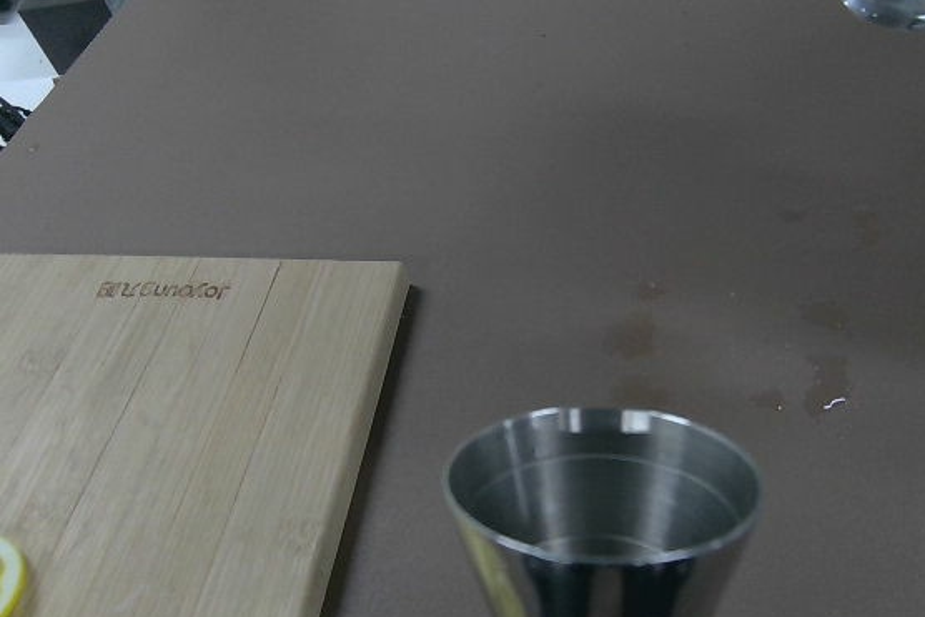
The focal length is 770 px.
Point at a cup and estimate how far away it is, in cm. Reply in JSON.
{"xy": [604, 519], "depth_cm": 14.4}
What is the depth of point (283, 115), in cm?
49.9
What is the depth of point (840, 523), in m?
0.299
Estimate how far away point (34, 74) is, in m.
0.736
